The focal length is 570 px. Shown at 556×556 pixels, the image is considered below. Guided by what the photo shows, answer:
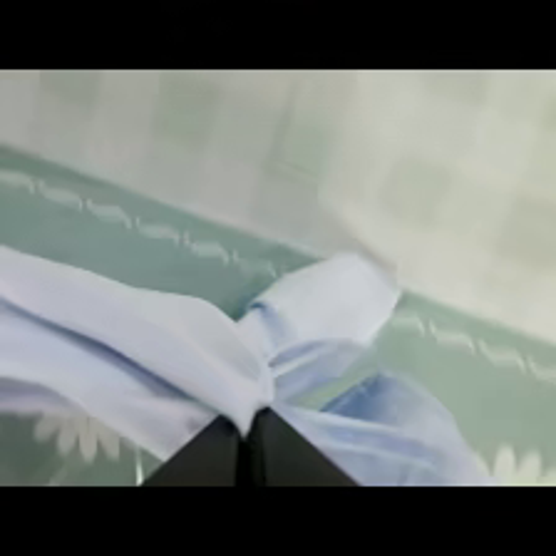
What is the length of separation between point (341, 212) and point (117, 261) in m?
0.158

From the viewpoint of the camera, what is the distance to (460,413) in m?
0.393

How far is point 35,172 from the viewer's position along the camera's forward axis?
1.284 ft

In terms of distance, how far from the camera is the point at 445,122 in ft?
1.203

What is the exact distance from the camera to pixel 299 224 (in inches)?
15.17

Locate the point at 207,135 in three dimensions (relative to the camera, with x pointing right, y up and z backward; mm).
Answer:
(-23, 117, -380)

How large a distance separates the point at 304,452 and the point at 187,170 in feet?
0.901

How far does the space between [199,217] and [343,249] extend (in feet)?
0.330

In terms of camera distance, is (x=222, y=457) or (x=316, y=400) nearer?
(x=222, y=457)

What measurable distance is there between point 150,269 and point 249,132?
0.115m

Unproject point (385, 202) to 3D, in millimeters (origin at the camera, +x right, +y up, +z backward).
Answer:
(96, 71, -378)

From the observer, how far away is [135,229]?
0.394m

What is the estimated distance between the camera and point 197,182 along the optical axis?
15.19 inches

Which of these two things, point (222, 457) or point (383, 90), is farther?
point (383, 90)

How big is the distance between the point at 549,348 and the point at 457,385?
0.064 metres

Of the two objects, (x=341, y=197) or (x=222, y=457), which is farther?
(x=341, y=197)

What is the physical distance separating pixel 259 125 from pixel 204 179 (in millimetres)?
51

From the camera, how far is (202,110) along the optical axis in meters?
0.377

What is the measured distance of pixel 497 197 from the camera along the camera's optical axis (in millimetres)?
371

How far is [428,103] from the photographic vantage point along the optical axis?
0.365 m

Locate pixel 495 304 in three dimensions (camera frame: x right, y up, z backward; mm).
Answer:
(170, 4, -382)
